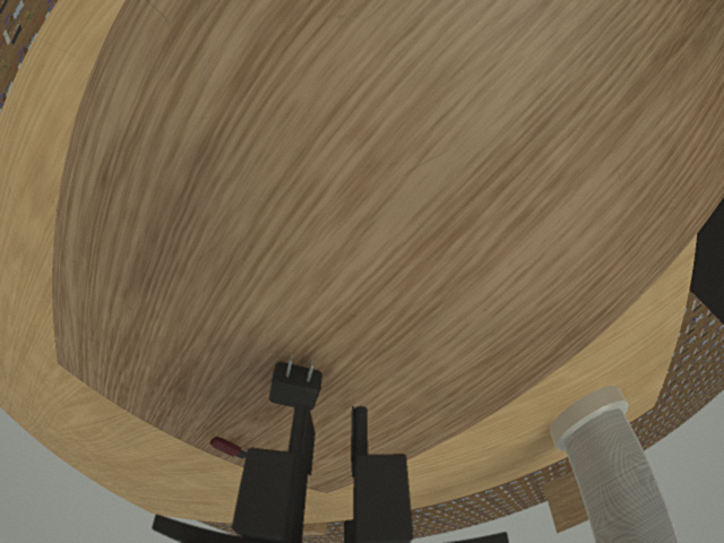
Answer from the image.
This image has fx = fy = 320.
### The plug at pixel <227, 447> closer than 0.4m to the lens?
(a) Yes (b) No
a

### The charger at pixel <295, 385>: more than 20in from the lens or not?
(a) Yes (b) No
b

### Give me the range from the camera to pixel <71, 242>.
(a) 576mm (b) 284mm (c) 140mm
c

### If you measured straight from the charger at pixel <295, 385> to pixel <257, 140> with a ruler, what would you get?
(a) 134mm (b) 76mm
a

